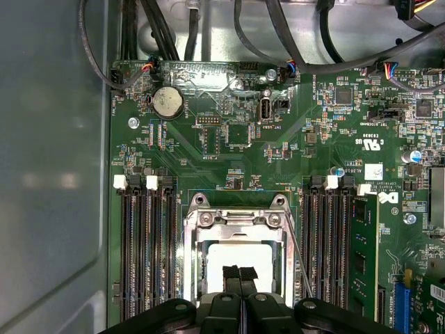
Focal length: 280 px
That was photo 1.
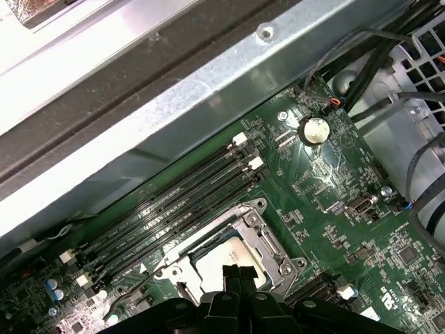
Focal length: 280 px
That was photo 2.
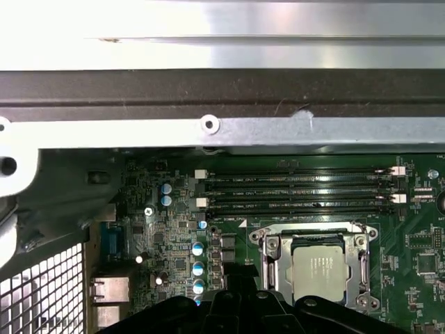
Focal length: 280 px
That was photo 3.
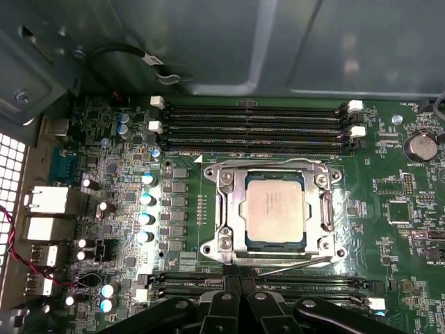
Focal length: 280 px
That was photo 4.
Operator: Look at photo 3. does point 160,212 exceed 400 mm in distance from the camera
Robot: no
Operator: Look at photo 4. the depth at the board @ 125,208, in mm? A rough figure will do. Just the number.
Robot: 202
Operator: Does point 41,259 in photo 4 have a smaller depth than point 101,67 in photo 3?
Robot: no
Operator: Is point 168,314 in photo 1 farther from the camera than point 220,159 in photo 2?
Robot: no
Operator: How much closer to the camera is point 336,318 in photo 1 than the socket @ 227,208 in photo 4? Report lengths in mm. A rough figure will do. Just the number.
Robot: 96
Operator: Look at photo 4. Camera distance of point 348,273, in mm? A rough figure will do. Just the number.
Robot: 190
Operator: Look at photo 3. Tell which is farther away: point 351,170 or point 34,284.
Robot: point 351,170
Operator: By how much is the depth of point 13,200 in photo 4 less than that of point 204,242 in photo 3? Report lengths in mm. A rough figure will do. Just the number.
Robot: 49
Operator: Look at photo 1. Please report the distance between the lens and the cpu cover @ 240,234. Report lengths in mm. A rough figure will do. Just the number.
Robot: 184
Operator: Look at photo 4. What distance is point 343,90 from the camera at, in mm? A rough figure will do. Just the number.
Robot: 212
